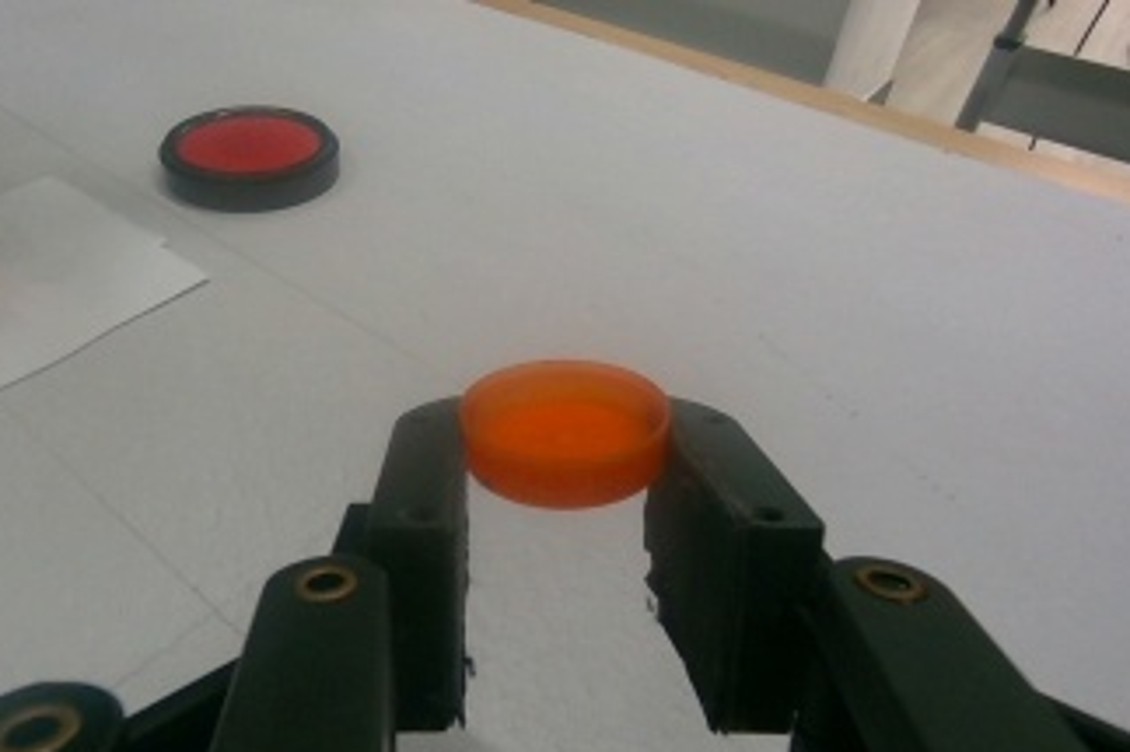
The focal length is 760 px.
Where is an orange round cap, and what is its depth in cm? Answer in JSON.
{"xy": [561, 417], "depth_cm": 10.3}
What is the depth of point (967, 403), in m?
0.229
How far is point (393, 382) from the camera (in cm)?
22.1
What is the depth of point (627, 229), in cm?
29.4
